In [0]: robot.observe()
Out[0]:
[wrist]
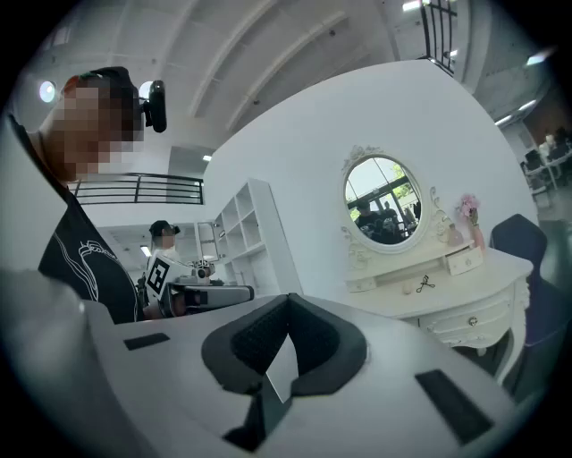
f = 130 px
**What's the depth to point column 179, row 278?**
Approximately 0.2 meters

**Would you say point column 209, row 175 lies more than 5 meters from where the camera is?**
No

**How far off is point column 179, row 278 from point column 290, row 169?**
Approximately 1.2 meters

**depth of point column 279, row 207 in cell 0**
Approximately 1.3 meters

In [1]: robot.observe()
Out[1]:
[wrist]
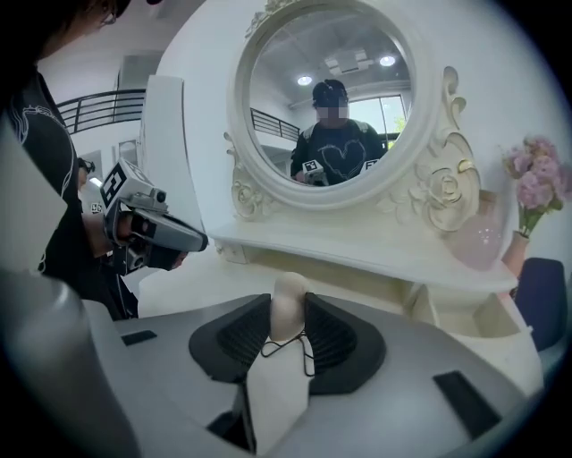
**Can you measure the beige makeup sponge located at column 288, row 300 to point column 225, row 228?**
Approximately 0.4 meters

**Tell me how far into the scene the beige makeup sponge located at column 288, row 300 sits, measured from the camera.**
Approximately 0.1 meters

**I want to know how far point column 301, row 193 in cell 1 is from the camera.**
Approximately 0.3 meters

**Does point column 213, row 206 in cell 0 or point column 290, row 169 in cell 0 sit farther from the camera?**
Point column 213, row 206 in cell 0

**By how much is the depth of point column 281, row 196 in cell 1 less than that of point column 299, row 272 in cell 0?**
0.8 meters

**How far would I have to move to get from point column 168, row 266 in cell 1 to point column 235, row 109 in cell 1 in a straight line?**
Approximately 0.5 meters

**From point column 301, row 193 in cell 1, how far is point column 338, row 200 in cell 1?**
Approximately 0.1 meters

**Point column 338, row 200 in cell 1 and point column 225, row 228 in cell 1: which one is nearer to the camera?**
Point column 338, row 200 in cell 1

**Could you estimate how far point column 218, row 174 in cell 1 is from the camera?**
Approximately 0.5 meters

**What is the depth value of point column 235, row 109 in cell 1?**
Approximately 0.3 meters

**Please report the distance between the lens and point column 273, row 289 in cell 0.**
Approximately 1.3 meters

